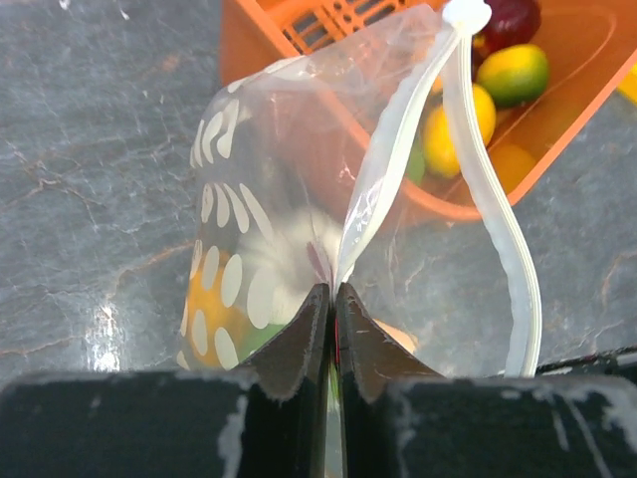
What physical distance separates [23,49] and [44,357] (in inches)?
9.88

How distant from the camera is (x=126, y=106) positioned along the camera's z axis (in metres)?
0.382

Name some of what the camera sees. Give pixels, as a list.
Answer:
- white zipper (497,230)

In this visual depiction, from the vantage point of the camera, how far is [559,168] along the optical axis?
53.5 cm

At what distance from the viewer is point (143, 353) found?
0.350 metres

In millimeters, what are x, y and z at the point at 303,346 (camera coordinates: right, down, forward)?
(-3, 23, 91)

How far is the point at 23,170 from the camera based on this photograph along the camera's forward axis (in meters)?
0.348

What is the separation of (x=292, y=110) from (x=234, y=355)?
0.114m

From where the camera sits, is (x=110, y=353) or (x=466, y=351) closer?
(x=110, y=353)

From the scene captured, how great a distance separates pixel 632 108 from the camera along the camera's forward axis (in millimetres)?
604

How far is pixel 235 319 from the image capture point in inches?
7.93

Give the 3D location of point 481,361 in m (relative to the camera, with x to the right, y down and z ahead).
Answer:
(0.161, 0.121, 0.416)

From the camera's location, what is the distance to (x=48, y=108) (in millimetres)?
362

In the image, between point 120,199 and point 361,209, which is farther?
point 120,199

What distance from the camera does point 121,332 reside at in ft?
1.144

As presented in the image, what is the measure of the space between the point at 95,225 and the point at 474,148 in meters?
0.316

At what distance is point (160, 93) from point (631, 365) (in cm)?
60.8

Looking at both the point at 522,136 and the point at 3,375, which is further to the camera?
the point at 522,136
